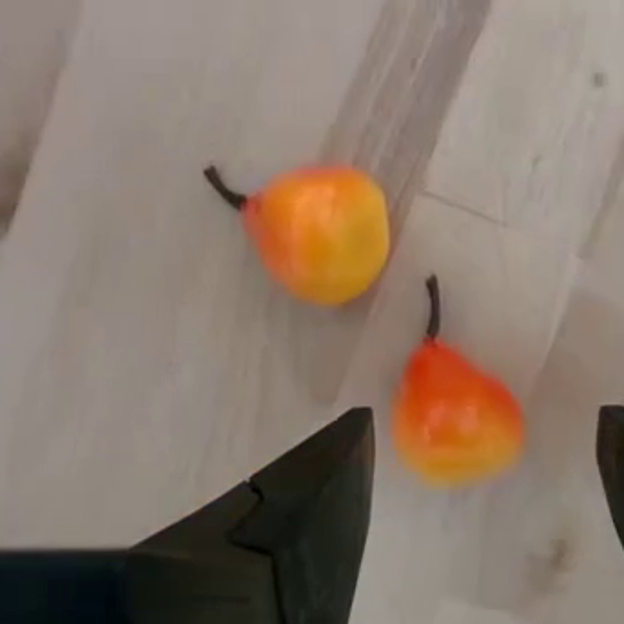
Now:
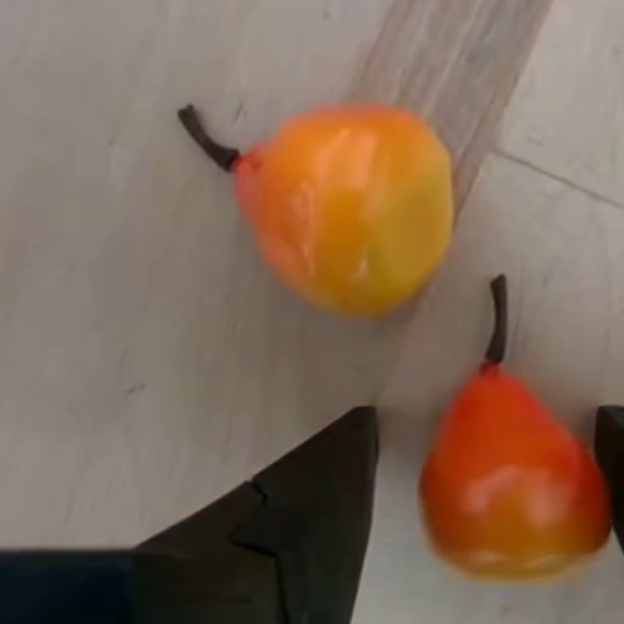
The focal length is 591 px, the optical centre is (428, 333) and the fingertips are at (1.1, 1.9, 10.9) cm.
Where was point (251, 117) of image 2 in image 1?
[254, 172]
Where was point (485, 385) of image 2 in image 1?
[428, 352]
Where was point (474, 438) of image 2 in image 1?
[425, 388]
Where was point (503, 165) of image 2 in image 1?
[428, 201]
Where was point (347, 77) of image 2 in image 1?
[318, 144]
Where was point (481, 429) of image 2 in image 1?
[429, 382]
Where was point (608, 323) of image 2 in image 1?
[508, 310]
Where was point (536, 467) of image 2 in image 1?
[470, 405]
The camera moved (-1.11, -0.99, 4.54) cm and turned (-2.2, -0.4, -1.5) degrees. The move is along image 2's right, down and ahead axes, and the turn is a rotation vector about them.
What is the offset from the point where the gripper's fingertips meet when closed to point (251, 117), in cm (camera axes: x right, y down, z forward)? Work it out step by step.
In image 1: (254, 172)
Lens distortion: small
Without the rotation = (254, 172) rotated by (2.2, 0.4, 1.5) degrees = (261, 143)
Parallax in y = 143 − 117 = 26 px
Pixels from centre = 143 − 333 = -190 px
Depth = (focal length × move down − pixels from centre × move ahead) / parallax = (591 × (-0.99) − (-190) × 4.54) / 26 = (-585.09 − (-862.6)) / 26 = 277.51 / 26 = 10.7 cm
Right of the camera = (x − centre x) × depth / focal length = (251 − 428) × 10.7 / 591 = -3.2 cm
Down from the camera = (y − centre y) × depth / focal length = (117 − 333) × 10.7 / 591 = -3.9 cm
From the fingertips = (right, down, depth) − fingertips = (-3.2, -3.9, 10.7) − (1.1, 1.9, 10.9) = (-4.3, -5.8, -0.2) cm
Between the fingers? no
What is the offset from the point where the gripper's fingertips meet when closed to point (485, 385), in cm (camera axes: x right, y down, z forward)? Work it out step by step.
In image 1: (428, 352)
Lens distortion: small
Without the rotation = (428, 352) rotated by (2.2, 0.4, 1.5) degrees = (432, 329)
Parallax in y = 329 − 385 = -56 px
Pixels from centre = 329 − 333 = -4 px
Depth = (focal length × move down − pixels from centre × move ahead) / parallax = (591 × (-0.99) − (-4) × 4.54) / (-56) = (-585.09 − (-18.16)) / (-56) = -566.93 / (-56) = 10.1 cm
Right of the camera = (x − centre x) × depth / focal length = (485 − 428) × 10.1 / 591 = 1.0 cm
Down from the camera = (y − centre y) × depth / focal length = (385 − 333) × 10.1 / 591 = 0.9 cm
From the fingertips = (right, down, depth) − fingertips = (1.0, 0.9, 10.1) − (1.1, 1.9, 10.9) = (-0.1, -1.0, -0.8) cm
Between the fingers? maybe
